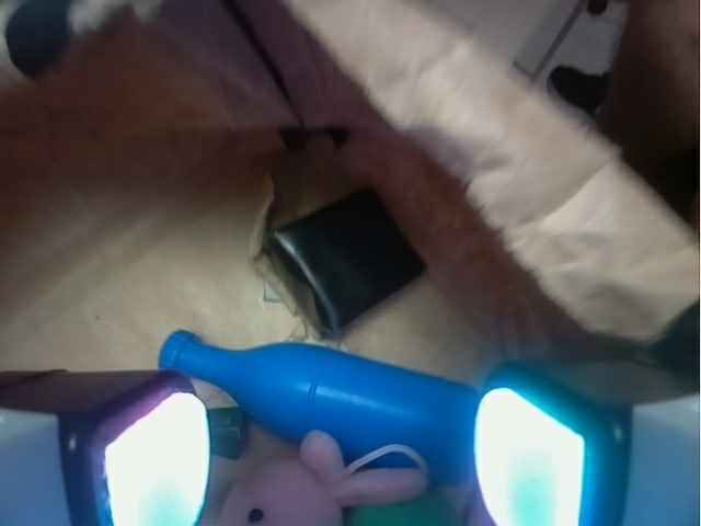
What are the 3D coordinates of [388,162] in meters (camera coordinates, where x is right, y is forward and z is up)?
(0.023, 0.147, 0.043)

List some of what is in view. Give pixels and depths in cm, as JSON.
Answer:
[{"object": "blue toy bottle", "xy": [338, 395], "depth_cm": 11.3}, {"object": "black box", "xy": [345, 258], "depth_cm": 12.9}]

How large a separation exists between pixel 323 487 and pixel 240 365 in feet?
0.15

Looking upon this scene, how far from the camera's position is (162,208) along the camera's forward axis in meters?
0.14

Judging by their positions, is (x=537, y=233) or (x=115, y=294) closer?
(x=537, y=233)

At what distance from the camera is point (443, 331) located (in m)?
0.15

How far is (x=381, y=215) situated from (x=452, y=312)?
51mm

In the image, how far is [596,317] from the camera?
6.1cm

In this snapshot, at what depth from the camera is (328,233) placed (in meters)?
0.13

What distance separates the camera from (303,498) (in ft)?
0.34

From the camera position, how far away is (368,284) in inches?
5.06

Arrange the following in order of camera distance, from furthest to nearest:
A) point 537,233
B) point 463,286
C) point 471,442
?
1. point 463,286
2. point 471,442
3. point 537,233

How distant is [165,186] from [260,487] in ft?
0.38

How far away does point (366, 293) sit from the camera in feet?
0.42

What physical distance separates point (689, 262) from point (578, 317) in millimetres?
20

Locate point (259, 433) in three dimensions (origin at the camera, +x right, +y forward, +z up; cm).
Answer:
(-2.6, 12.7, -5.9)

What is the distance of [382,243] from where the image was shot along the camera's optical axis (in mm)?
133
